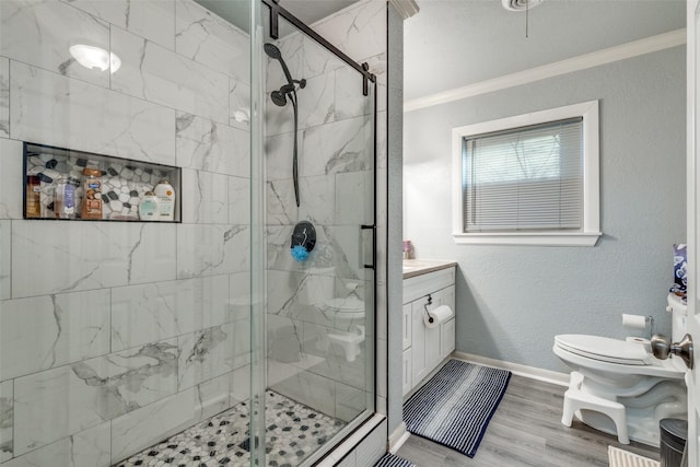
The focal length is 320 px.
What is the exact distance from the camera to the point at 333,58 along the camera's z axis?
5.26ft

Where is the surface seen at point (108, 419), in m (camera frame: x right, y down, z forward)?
(-1.07, 0.83, 1.44)

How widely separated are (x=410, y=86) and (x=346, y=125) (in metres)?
1.39

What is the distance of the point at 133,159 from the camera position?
5.06 feet

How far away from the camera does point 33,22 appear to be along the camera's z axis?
1.21 meters

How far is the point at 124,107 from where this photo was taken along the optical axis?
4.86ft

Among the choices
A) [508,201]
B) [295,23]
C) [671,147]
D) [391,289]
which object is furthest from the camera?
[508,201]

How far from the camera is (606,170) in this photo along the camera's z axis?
7.37 ft

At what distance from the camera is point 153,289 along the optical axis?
63.4 inches

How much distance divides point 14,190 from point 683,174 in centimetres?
340

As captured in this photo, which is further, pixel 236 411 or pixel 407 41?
pixel 407 41

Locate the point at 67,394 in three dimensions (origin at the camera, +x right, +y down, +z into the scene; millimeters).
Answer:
(-1148, 653, 1315)

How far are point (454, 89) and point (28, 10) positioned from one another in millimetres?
2624

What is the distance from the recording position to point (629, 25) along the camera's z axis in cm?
196

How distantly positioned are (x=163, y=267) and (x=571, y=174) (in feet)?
9.04

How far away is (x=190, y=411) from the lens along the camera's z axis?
5.69 feet

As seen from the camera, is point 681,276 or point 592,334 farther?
point 592,334

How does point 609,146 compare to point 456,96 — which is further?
point 456,96

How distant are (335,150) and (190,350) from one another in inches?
51.9

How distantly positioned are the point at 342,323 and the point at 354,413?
444mm

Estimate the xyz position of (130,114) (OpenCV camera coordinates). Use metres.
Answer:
(-1.02, -0.56, 1.51)

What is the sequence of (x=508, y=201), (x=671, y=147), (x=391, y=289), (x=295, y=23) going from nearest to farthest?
(x=295, y=23) < (x=391, y=289) < (x=671, y=147) < (x=508, y=201)

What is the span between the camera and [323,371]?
1.69m
